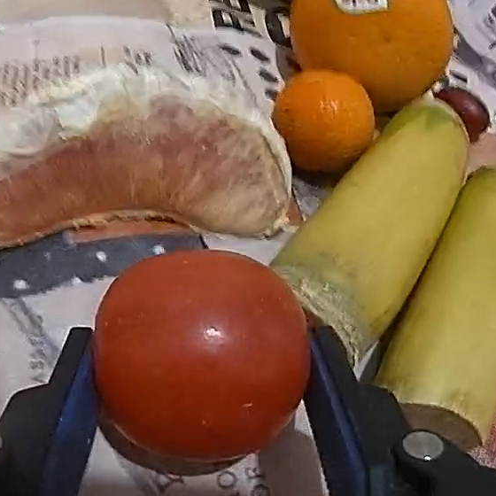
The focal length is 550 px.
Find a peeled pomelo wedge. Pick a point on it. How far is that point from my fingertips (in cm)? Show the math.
Where the fingertips would meet: at (204, 344), depth ≈ 13.1 cm
Peeled pomelo wedge: at (122, 141), depth ≈ 15.0 cm
Forward = object depth − fingertip depth = 15.0 − 13.1 = 1.9 cm
Right of the fingertips ≈ -2.3 cm
Down from the fingertips ≈ -5.2 cm
Total distance = √(forward² + right² + down²) = √(1.9² + (-2.3)² + (-5.2)²) = 6.0 cm
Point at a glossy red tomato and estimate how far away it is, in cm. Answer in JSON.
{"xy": [201, 337], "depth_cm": 9.5}
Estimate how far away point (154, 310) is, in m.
0.099
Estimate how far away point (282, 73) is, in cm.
22.1
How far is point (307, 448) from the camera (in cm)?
13.0
